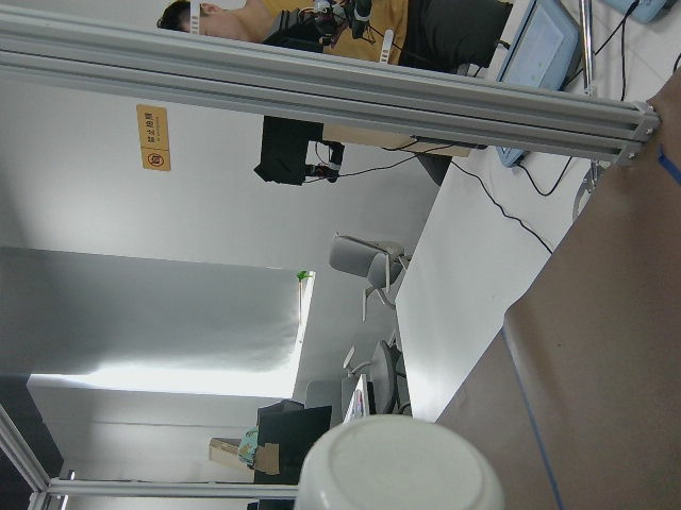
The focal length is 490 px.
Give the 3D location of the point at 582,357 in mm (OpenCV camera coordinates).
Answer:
(311, 135, 634)

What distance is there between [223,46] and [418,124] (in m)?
0.21

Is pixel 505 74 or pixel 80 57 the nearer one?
pixel 80 57

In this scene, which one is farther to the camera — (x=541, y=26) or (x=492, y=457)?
(x=541, y=26)

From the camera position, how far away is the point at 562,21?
0.87 meters

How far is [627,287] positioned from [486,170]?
0.68 m

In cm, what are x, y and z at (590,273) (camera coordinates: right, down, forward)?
(31.8, 2.6, 63.1)

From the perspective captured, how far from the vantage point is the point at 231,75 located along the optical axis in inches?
18.44

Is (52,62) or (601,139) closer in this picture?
(52,62)

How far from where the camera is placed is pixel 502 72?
1084 millimetres

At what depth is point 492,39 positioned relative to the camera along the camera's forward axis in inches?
49.09

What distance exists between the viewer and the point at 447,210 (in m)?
1.43

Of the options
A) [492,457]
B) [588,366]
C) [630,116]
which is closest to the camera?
[630,116]

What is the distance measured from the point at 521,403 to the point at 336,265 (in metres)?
2.10

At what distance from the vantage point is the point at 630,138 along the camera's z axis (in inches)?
21.32

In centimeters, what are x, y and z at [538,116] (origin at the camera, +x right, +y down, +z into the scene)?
(20.8, -14.5, 52.0)

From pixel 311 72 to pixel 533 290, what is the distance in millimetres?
491

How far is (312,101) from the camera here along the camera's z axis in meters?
0.49

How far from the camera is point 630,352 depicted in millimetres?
553

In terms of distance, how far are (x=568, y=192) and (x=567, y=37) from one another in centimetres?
26.8

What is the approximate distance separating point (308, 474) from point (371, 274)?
8.697 feet

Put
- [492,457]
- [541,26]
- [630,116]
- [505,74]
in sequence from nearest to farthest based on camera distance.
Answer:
[630,116]
[492,457]
[541,26]
[505,74]

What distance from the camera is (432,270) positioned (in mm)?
1503
